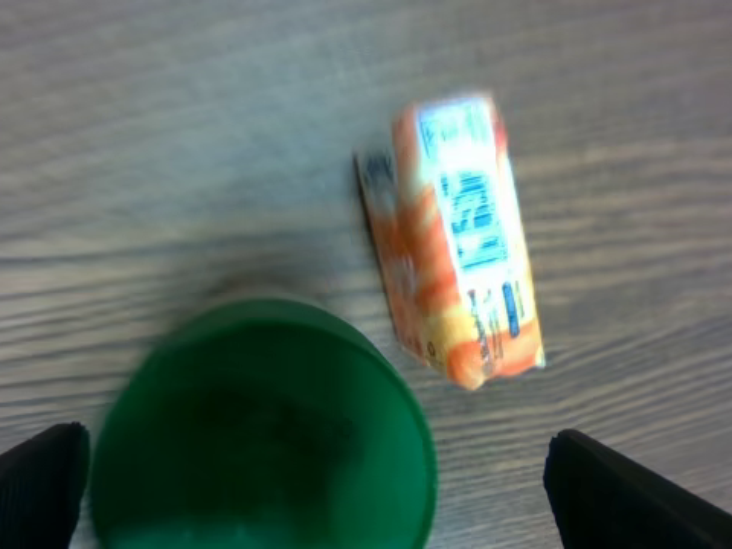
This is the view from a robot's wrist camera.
In camera coordinates, the orange pack at pixel (435, 180) has a depth of 0.126 m.
Measured end to end, the orange pack at pixel (435, 180) is approximately 0.075 m.
